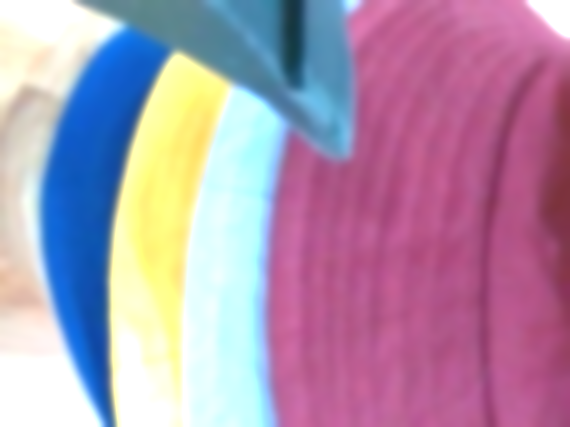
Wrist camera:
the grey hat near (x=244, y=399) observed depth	18.8 centimetres
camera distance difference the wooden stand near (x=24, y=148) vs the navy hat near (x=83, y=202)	7.7 centimetres
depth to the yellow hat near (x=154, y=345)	18.3 centimetres
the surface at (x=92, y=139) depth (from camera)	23.2 centimetres
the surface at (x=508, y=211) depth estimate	18.5 centimetres
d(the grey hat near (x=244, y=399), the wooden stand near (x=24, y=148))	15.4 centimetres
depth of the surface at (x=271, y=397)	19.2 centimetres
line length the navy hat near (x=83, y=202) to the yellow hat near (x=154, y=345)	5.8 centimetres
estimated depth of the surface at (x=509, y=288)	18.2 centimetres
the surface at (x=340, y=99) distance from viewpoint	13.0 centimetres
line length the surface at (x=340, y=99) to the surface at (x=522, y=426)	9.9 centimetres
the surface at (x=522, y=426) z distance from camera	18.0 centimetres
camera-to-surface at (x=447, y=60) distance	20.3 centimetres
